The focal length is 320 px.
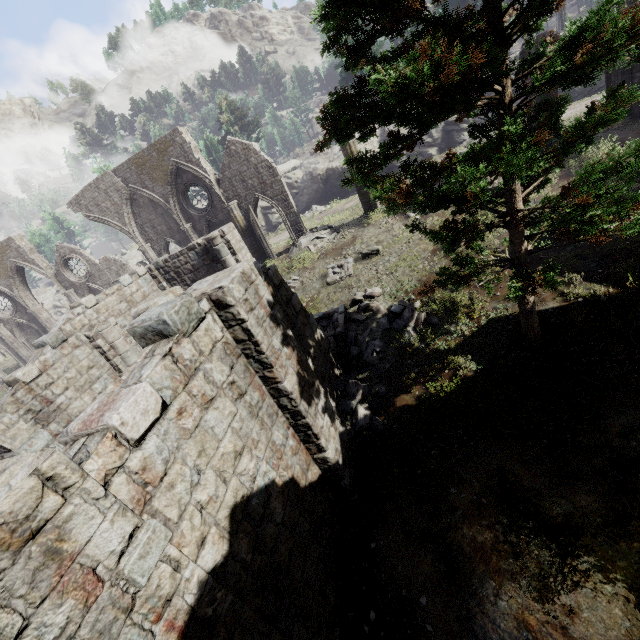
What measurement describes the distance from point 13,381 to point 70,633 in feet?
38.5

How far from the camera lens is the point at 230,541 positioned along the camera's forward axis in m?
4.05

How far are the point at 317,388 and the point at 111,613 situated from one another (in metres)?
5.07

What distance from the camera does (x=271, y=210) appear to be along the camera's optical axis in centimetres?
3475

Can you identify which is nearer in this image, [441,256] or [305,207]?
[441,256]

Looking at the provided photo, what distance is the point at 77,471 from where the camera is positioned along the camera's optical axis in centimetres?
237

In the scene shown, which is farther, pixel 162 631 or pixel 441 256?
pixel 441 256

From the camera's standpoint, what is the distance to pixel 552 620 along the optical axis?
481cm

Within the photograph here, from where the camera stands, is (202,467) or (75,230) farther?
(75,230)

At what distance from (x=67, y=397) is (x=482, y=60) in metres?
14.6

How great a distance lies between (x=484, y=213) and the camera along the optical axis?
13.7 metres

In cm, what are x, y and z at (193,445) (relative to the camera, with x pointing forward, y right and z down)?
(395, -156, 155)

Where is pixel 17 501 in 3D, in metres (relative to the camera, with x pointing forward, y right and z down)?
(2.02, -1.91, 1.14)

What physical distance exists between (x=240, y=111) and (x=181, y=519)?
142ft

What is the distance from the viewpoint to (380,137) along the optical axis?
30969 mm

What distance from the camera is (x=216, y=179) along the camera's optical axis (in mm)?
20766

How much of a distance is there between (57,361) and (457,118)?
14.2 m

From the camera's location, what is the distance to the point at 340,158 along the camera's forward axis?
30.9m

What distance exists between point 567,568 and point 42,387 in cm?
1459

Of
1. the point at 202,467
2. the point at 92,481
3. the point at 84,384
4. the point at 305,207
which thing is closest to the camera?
the point at 92,481

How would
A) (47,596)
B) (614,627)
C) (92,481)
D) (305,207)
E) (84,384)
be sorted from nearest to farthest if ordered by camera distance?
(47,596) → (92,481) → (614,627) → (84,384) → (305,207)

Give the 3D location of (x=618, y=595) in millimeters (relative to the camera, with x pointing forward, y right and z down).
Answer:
(4688, 4373, 4036)

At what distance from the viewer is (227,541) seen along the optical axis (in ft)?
13.1
